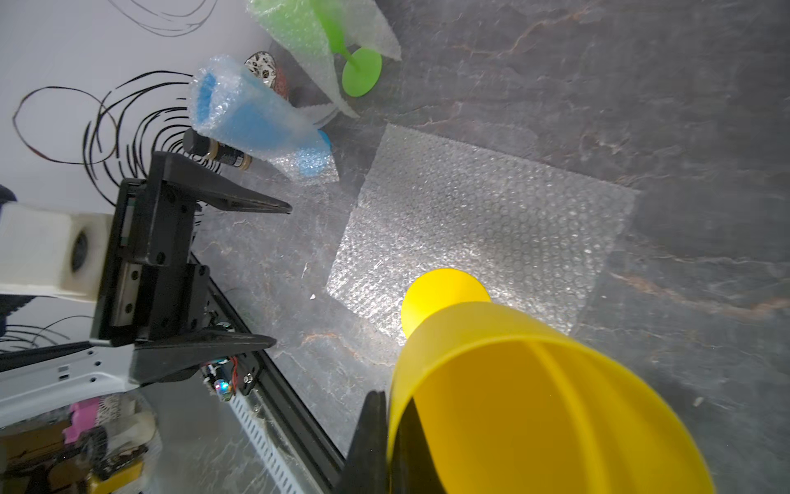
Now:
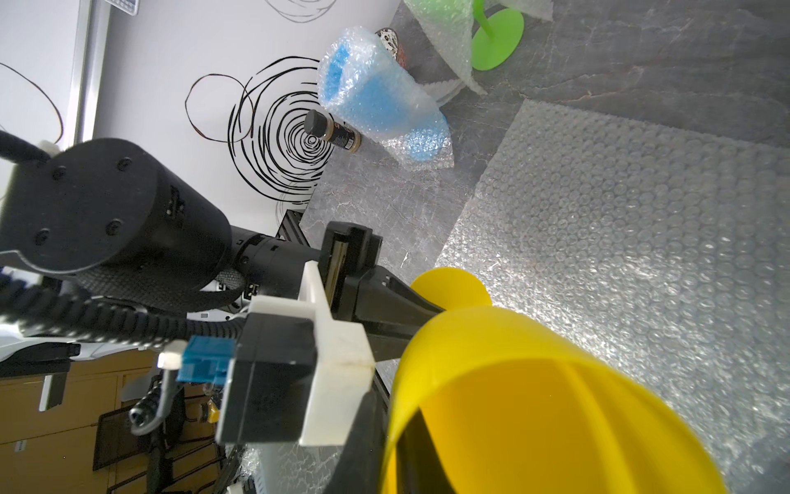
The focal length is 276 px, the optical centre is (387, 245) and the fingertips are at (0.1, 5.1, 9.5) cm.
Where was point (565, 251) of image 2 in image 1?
[426, 244]
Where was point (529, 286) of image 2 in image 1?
[405, 277]
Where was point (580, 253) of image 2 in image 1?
[436, 245]
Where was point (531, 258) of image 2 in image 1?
[404, 254]
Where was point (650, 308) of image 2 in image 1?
[480, 279]
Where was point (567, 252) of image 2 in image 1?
[427, 245]
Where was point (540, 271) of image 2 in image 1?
[411, 263]
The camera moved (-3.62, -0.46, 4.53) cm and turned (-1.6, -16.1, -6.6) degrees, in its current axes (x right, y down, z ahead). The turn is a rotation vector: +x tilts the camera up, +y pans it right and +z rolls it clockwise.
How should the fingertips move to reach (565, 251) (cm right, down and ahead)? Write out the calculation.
In image 1: (426, 244)
Lens distortion: small
With the camera's turn undone = (426, 244) rotated by (1.6, 16.1, 6.6) degrees = (511, 245)
Shift in x = 511 − 565 = -54 px
Pixels from centre = 511 − 387 = 124 px
Depth = (focal length × move right − pixels from centre × move ahead) ÷ shift = (276 × (-3.62) − 124 × 4.53) ÷ (-54) = (-999.12 − 561.72) ÷ (-54) = -1560.84 ÷ (-54) = 28.9 cm
Right of the camera = (x − centre x) × depth ÷ focal length = (565 − 387) × 28.9 ÷ 276 = 18.6 cm
Down from the camera = (y − centre y) × depth ÷ focal length = (251 − 245) × 28.9 ÷ 276 = 0.6 cm
Offset = (right, down, depth) − fingertips = (18.6, 0.6, 28.9) − (0.1, 5.1, 9.5) = (18.5, -4.5, 19.4) cm
Would the fingertips close on that exact spot? no
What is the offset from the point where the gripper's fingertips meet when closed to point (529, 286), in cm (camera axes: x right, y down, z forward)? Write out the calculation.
In image 1: (405, 277)
Lens distortion: small
With the camera's turn undone = (405, 277) rotated by (1.6, 16.1, 6.6) degrees = (482, 277)
Shift in x = 482 − 529 = -47 px
Pixels from centre = 482 − 387 = 95 px
Depth = (focal length × move right − pixels from centre × move ahead) ÷ shift = (276 × (-3.62) − 95 × 4.53) ÷ (-47) = (-999.12 − 430.35) ÷ (-47) = -1429.47 ÷ (-47) = 30.4 cm
Right of the camera ≈ 15.7 cm
Down from the camera ≈ 4.2 cm
Offset = (right, down, depth) − fingertips = (15.7, 4.2, 30.4) − (0.1, 5.1, 9.5) = (15.6, -0.9, 20.9) cm
Would the fingertips close on that exact spot? no
